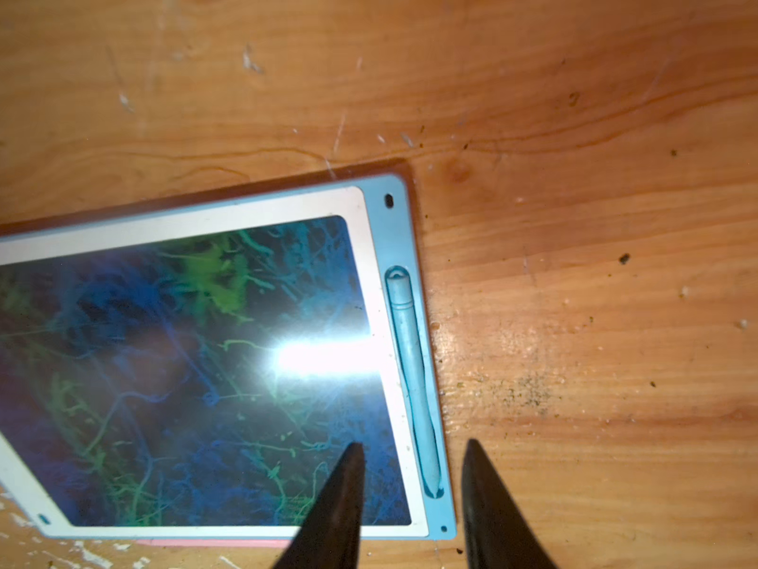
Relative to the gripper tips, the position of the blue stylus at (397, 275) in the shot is higher.
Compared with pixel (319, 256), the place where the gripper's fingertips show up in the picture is lower.
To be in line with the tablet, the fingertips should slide 0.110 metres to the left.
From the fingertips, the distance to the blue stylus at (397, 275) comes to 0.062 metres.
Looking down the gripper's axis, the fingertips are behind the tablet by 0.058 metres.
